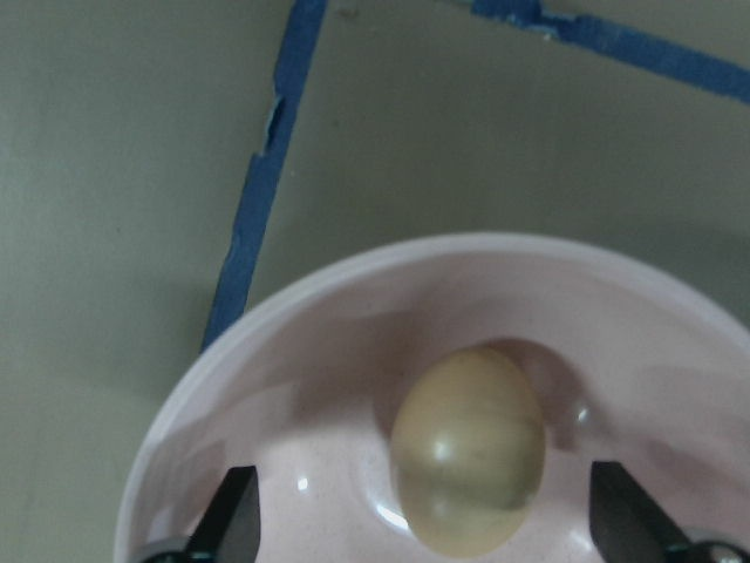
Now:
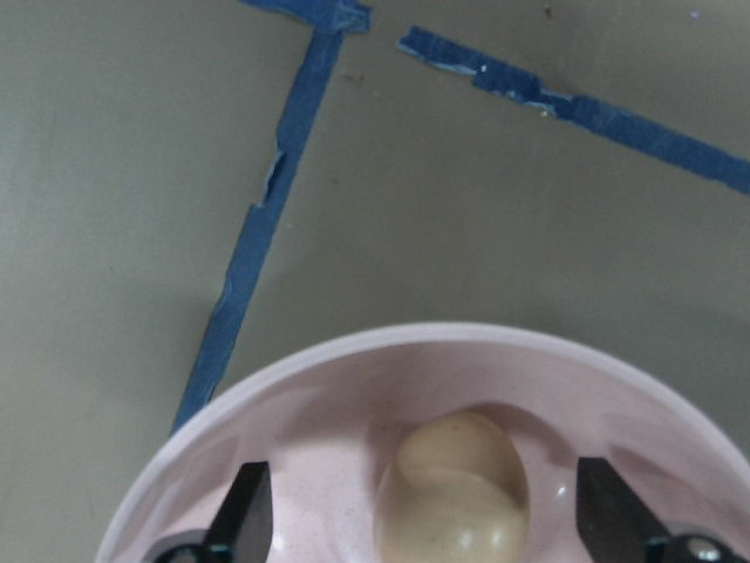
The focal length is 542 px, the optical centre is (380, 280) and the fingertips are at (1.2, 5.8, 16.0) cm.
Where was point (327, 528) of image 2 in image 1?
[352, 477]
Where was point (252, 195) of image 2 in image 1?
[253, 144]
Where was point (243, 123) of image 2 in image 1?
[239, 70]
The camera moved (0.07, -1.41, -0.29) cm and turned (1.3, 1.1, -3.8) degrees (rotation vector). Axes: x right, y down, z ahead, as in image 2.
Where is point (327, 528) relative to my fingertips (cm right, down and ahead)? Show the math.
In image 1: (352, 477)
Lens distortion: small
With the camera's turn undone = (352, 477) rotated by (-1.3, -1.1, 3.8) degrees = (328, 489)
Parallax in y = 489 - 528 = -39 px
Pixels from centre = 489 - 280 = 209 px
Depth = (focal length × move down - pixels from centre × move ahead) / parallax = (542 × (-1.41) - 209 × (-0.29)) / (-39) = (-764.22 - (-60.61)) / (-39) = -703.61 / (-39) = 18.0 cm
Right of the camera = (x - centre x) × depth / focal length = (327 - 380) × 18.0 / 542 = -1.8 cm
Down from the camera = (y - centre y) × depth / focal length = (528 - 280) × 18.0 / 542 = 8.2 cm
Offset = (right, down, depth) - fingertips = (-1.8, 8.2, 18.0) - (1.2, 5.8, 16.0) = (-3.0, 2.4, 2.0) cm
Between the fingers? no
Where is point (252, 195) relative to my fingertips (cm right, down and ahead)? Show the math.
In image 1: (253, 144)
Lens distortion: small
With the camera's turn undone = (253, 144) rotated by (-1.3, -1.1, 3.8) degrees = (252, 148)
Parallax in y = 148 - 195 = -47 px
Pixels from centre = 148 - 280 = -132 px
Depth = (focal length × move down - pixels from centre × move ahead) / parallax = (542 × (-1.41) - (-132) × (-0.29)) / (-47) = (-764.22 - 38.28) / (-47) = -802.5 / (-47) = 17.1 cm
Right of the camera = (x - centre x) × depth / focal length = (252 - 380) × 17.1 / 542 = -4.0 cm
Down from the camera = (y - centre y) × depth / focal length = (195 - 280) × 17.1 / 542 = -2.7 cm
Offset = (right, down, depth) - fingertips = (-4.0, -2.7, 17.1) - (1.2, 5.8, 16.0) = (-5.2, -8.5, 1.1) cm
Between the fingers? no
